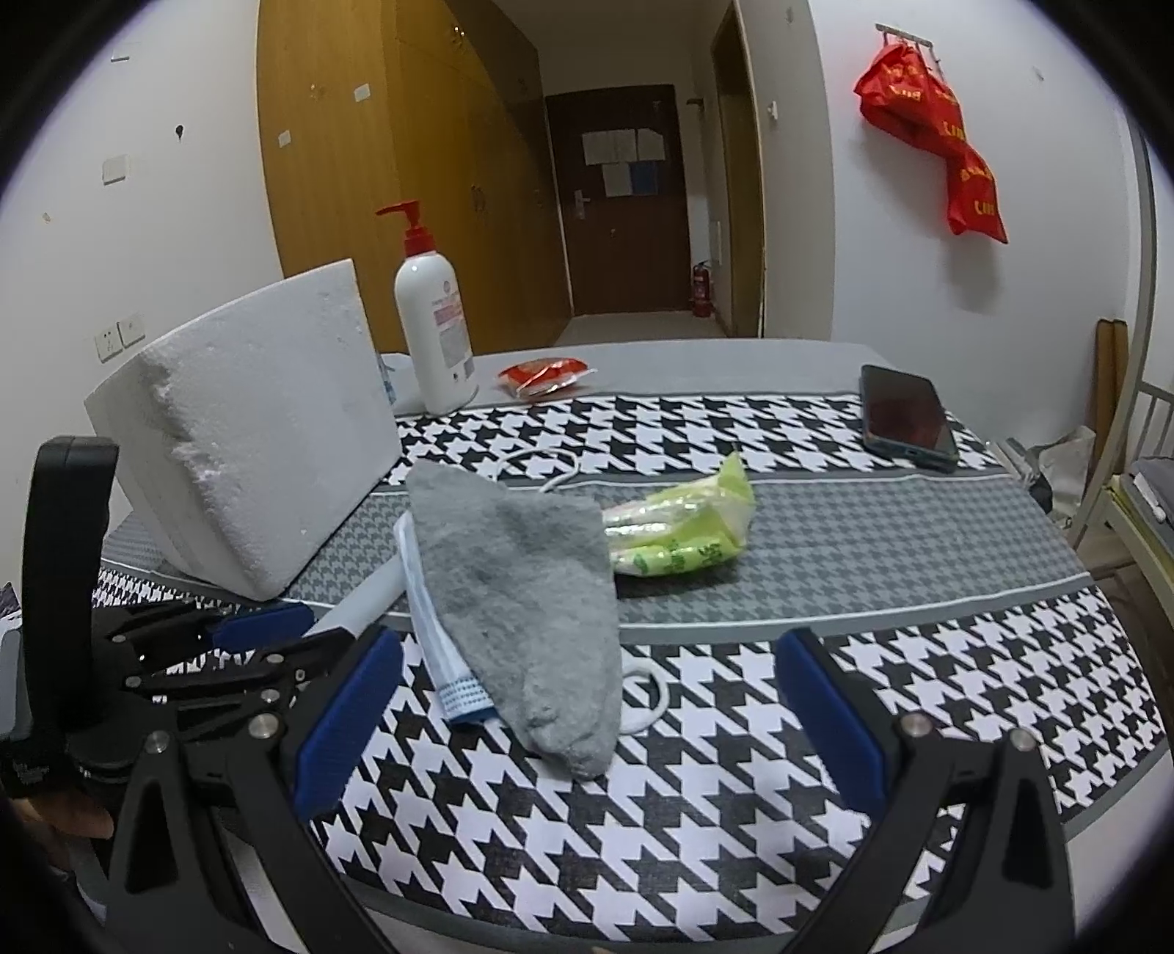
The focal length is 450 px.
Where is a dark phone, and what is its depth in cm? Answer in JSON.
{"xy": [907, 422], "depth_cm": 27.3}
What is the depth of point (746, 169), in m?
1.942
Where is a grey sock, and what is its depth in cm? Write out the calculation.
Position in the image: (519, 581)
Edge pixels: (448, 631), (616, 599)
Size in the image = sqrt((616 - 448)^2 + (631 - 599)^2) = 171 px
True size: about 6.6 cm
Depth = focal length * true size / size in the image = 450 * 6.6 / 171 = 17.4 cm
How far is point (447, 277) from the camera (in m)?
0.349
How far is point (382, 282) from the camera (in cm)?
128.2
